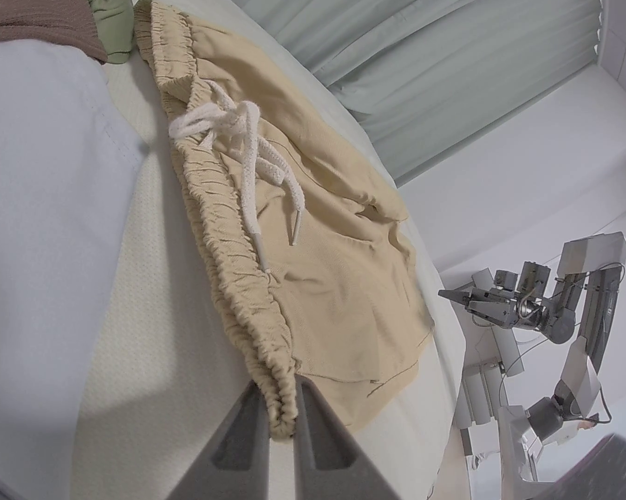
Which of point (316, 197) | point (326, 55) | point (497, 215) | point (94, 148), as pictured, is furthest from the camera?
point (497, 215)

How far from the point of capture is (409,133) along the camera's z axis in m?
1.699

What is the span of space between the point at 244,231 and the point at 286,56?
957 mm

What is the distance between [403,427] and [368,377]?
11.5 cm

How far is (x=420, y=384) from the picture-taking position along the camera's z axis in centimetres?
28.5

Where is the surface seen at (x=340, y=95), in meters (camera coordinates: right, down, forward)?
(0.180, -0.893, 1.267)

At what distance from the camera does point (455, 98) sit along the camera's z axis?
1.441 m

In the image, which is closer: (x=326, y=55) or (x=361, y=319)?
(x=361, y=319)

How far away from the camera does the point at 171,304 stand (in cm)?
8.7

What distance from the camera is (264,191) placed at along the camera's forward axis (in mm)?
129

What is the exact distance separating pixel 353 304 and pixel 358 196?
4.86 inches

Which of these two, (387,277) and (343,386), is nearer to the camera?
(343,386)

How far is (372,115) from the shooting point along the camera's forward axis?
58.01 inches

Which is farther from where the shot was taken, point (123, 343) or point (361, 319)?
point (361, 319)

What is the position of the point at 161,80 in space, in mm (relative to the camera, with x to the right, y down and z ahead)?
(-91, -109, 112)

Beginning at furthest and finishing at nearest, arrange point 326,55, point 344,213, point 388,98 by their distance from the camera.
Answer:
point 388,98 > point 326,55 > point 344,213

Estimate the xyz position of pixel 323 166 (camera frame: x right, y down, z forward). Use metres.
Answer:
(0.011, -0.075, 0.210)

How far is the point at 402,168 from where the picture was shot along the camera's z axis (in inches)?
80.32

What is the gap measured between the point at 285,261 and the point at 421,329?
0.313 metres

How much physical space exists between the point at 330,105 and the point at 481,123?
5.585 ft

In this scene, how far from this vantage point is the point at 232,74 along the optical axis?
0.472 feet

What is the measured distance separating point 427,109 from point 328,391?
1.932 meters

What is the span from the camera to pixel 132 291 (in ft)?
0.249
